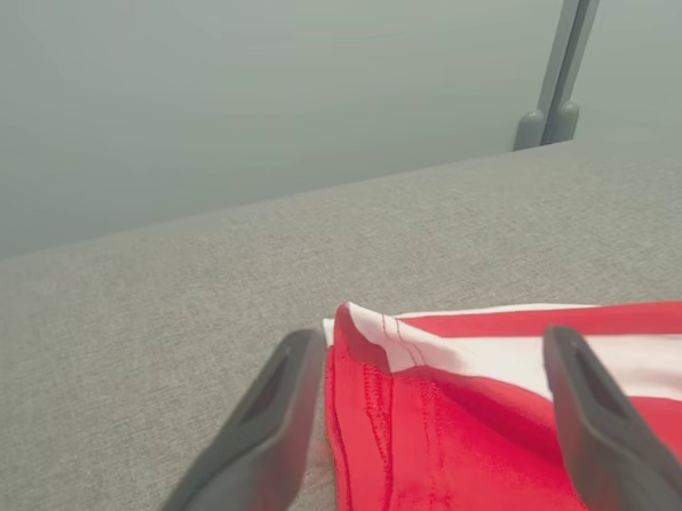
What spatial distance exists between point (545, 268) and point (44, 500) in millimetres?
239

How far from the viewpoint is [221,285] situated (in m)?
0.286

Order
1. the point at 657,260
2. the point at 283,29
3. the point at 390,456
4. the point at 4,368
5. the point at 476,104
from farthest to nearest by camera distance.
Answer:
the point at 476,104
the point at 283,29
the point at 657,260
the point at 4,368
the point at 390,456

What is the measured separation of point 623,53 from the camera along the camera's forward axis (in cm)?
72.1

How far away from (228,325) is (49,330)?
0.074m

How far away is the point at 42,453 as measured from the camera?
0.699 ft

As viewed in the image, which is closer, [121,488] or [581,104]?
[121,488]

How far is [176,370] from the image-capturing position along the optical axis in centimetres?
24.2

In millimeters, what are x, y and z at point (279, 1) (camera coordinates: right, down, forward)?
(-54, -230, 533)

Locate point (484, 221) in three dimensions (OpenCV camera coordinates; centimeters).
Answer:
(8.5, -2.0, 33.1)

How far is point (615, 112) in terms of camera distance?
78.7 cm

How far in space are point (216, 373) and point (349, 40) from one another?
0.435 metres

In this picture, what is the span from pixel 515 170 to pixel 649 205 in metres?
0.091

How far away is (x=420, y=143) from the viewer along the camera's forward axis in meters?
0.692

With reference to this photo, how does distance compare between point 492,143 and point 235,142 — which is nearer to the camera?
point 235,142

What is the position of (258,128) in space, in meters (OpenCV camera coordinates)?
(-0.082, -0.128, 0.604)

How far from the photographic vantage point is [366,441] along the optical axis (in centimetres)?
20.2

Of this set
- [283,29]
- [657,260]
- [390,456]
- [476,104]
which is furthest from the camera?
[476,104]

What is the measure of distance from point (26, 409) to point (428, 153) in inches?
21.85

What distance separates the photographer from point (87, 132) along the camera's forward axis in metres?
0.546

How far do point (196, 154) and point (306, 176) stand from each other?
120mm

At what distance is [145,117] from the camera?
1.825ft

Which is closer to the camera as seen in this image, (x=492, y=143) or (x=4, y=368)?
(x=4, y=368)
